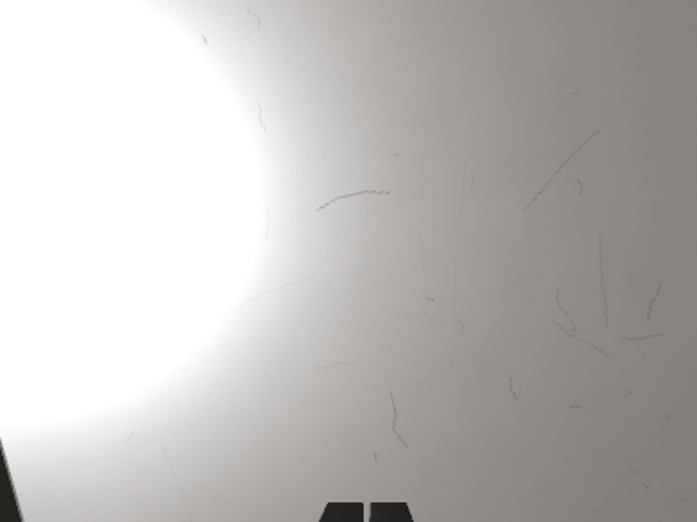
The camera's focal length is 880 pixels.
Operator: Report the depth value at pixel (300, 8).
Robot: Roughly 26 cm
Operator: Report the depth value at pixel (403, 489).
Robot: Roughly 27 cm
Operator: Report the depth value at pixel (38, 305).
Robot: Roughly 27 cm
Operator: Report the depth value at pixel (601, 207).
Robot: Roughly 26 cm
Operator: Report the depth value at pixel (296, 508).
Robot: Roughly 28 cm
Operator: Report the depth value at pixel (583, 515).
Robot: Roughly 27 cm
